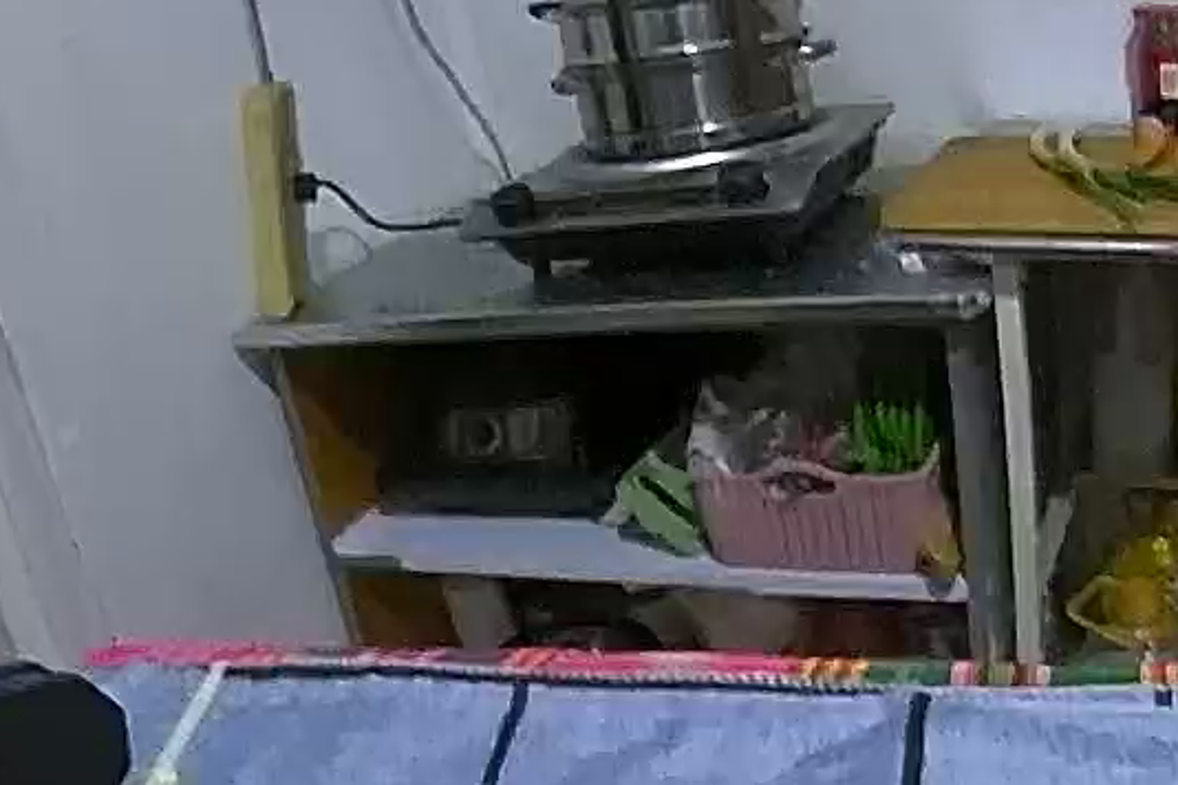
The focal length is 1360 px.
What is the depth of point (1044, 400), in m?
1.124
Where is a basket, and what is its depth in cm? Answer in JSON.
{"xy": [788, 514], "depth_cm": 119.9}
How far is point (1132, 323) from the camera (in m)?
1.274
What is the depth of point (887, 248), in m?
1.113
